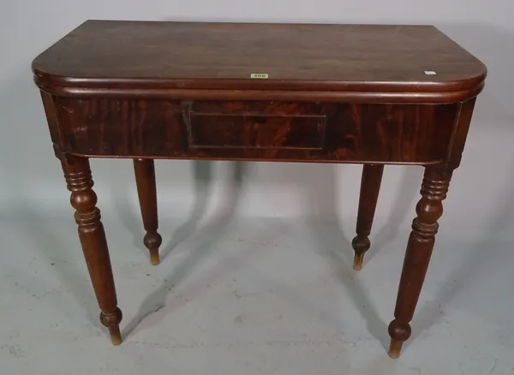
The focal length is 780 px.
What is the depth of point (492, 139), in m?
2.305
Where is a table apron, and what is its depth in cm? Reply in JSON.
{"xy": [258, 131], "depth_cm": 160.5}
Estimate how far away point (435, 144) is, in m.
1.605
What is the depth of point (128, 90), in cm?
156.6
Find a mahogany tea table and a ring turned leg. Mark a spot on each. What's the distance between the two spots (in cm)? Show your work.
Mahogany tea table: at (258, 116), depth ≈ 158.8 cm
Ring turned leg: at (92, 241), depth ≈ 178.8 cm
Difference in the image plane ≈ 46.2 cm
Depth difference = 178.8 - 158.8 = 20.0 cm
Total distance = sqrt(difference in the image plane^2 + depth difference^2) = sqrt(46.2^2 + 20.0^2) = 50.3 cm
